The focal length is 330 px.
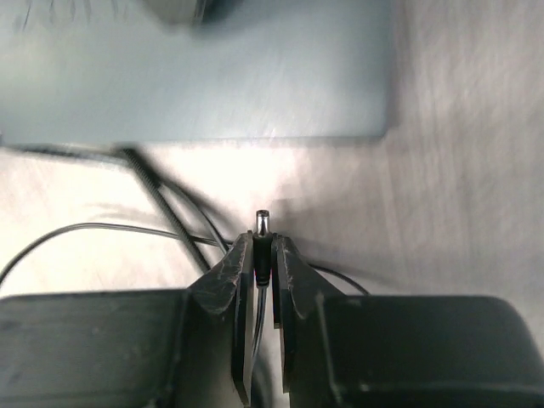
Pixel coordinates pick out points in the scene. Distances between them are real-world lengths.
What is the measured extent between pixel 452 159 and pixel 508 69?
0.106 ft

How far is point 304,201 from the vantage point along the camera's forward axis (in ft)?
0.468

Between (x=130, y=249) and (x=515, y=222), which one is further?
(x=130, y=249)

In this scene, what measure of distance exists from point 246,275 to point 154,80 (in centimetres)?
7.5

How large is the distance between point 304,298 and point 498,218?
3.47 inches

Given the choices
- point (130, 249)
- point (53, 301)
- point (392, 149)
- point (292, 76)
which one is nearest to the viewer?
point (53, 301)

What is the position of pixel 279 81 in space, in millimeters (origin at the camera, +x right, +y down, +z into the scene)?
(2, -38, 104)

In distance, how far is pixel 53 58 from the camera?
127 mm

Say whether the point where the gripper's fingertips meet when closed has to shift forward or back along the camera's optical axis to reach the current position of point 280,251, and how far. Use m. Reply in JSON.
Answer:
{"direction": "back", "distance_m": 0.028}

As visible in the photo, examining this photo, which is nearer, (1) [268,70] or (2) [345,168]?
(1) [268,70]

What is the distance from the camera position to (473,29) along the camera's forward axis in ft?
0.345

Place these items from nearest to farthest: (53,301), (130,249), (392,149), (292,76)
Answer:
(53,301), (292,76), (392,149), (130,249)

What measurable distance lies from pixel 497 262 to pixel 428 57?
80 mm

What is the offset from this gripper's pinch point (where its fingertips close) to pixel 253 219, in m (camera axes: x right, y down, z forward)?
(-0.006, -0.011, 0.004)

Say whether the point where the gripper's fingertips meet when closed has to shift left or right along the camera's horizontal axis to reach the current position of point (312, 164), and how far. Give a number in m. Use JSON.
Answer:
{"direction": "right", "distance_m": 0.019}

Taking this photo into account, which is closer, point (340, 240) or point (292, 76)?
point (292, 76)

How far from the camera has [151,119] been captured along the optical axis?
121 millimetres

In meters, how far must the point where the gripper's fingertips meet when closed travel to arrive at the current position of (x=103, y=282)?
0.118

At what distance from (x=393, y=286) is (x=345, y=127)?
7.6cm

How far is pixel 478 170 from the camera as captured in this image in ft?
0.386

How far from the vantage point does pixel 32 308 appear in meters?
0.034

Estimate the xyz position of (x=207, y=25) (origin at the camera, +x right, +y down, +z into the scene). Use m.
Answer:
(-0.021, -0.056, 0.104)

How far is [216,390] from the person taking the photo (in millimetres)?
62

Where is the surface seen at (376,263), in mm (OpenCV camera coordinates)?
(44, 25, 142)

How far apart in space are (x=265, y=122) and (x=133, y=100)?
0.167 ft

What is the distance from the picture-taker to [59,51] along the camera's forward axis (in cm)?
12.5

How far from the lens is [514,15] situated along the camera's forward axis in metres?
0.101
